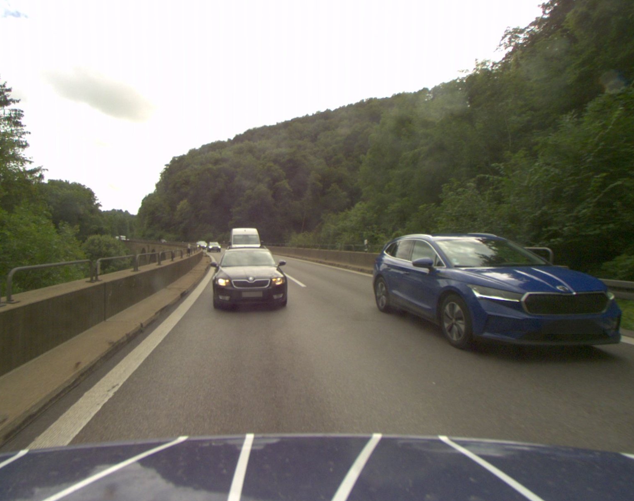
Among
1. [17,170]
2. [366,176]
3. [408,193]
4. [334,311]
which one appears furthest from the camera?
[366,176]

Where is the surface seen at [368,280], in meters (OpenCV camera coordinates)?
(1.05, 0.67, 8.87)

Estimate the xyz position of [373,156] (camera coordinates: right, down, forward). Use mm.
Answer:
(5513, -10077, 41963)

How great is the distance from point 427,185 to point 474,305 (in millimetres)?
24157

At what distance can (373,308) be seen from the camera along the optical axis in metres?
9.46

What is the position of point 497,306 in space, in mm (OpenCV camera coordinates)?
(2873, 918, 6881)

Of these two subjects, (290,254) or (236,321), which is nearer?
(236,321)

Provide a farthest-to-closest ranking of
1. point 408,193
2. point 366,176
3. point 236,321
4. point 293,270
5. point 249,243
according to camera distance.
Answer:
1. point 366,176
2. point 408,193
3. point 249,243
4. point 293,270
5. point 236,321

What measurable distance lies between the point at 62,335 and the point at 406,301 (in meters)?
5.54

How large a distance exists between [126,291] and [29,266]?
35.1ft

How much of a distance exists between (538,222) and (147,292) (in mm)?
11823

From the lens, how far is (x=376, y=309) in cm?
941

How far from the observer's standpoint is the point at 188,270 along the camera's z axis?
16.3m

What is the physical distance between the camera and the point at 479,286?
22.4ft

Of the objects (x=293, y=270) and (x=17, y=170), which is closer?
(x=17, y=170)

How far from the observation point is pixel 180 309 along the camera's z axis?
9.04 metres

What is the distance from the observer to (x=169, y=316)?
8.22 metres

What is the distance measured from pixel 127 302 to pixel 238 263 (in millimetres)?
4087

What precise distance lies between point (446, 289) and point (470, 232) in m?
9.44

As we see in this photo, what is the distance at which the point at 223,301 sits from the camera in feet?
26.5

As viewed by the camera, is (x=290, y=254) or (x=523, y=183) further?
(x=290, y=254)

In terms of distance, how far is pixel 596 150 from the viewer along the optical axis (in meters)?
13.3

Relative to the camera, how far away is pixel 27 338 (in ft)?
12.7
